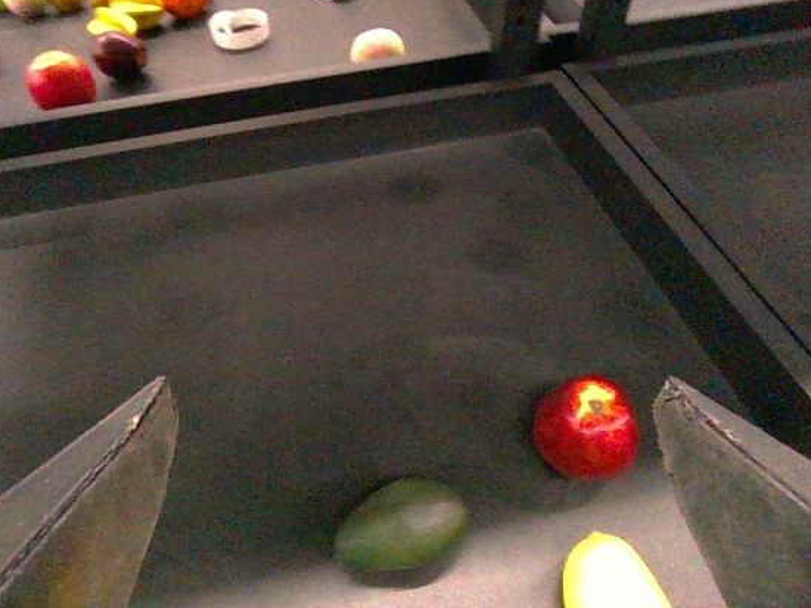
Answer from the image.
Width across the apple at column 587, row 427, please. 7.7 centimetres
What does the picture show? A gripper's two fingers reach over a dark tray holding a red round fruit, a dark green oval item and a yellow item, with more colorful produce-like items in the background.
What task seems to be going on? The gripper seems to be about to pick up one of the fruit-like items from the dark tray.
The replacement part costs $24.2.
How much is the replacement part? The replacement part costs $24.2.
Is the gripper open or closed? The gripper is open.
